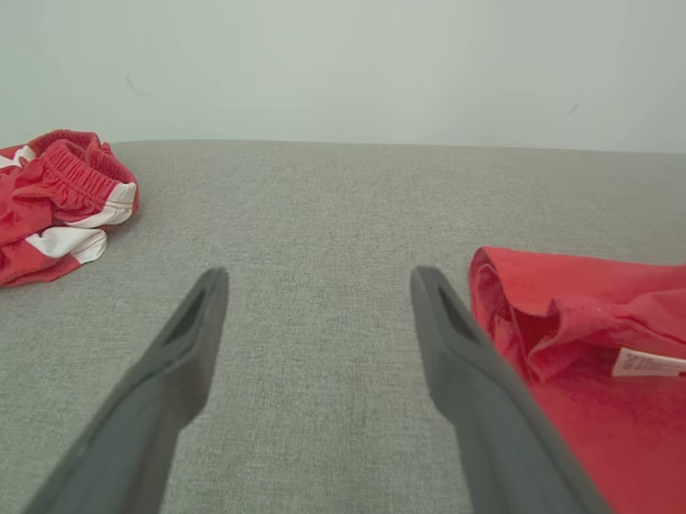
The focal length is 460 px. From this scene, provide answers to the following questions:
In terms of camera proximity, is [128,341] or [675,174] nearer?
[128,341]

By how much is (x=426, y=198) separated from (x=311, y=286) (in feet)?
0.432

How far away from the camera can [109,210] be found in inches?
11.18

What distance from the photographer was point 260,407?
20.2 centimetres

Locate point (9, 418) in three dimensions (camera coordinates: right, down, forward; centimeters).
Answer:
(-15.3, 7.4, 19.4)

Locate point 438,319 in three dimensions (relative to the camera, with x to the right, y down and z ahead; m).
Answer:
(0.018, 0.012, 0.092)

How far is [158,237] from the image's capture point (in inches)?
11.90

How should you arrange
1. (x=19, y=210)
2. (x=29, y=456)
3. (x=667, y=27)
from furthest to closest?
(x=667, y=27)
(x=19, y=210)
(x=29, y=456)

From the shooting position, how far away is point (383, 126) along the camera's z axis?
620 millimetres

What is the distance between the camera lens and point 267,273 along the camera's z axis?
0.271 metres

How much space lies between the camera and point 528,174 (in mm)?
392

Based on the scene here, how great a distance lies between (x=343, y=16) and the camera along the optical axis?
0.551 meters

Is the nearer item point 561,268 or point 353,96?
point 561,268

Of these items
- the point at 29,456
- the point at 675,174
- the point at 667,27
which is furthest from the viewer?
the point at 667,27

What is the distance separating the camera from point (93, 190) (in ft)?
0.908

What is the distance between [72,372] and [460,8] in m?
0.554

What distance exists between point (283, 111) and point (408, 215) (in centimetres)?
35.0

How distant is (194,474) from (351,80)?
1.710 feet

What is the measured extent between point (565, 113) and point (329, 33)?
0.322 metres

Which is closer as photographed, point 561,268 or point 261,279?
point 561,268

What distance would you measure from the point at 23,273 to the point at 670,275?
0.358 meters

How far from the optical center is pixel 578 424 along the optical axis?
0.633 feet

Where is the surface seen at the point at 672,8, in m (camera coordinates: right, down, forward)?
(0.384, -0.291, 0.551)
